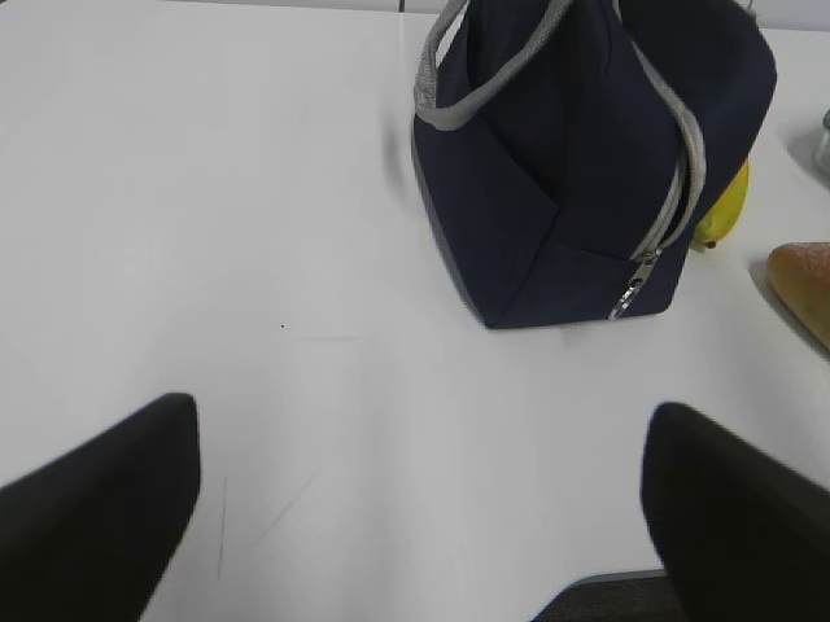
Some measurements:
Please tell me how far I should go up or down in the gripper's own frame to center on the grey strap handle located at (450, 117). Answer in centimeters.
2.9 centimeters up
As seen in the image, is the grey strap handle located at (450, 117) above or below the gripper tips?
above
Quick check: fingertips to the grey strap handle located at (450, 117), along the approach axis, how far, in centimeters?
32.2 centimeters
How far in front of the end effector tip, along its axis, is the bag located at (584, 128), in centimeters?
23.1 centimeters
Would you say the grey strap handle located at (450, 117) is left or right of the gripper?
right
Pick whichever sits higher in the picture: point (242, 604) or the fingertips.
the fingertips
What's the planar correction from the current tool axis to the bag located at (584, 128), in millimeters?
82 millimeters to the right and 33 millimeters up
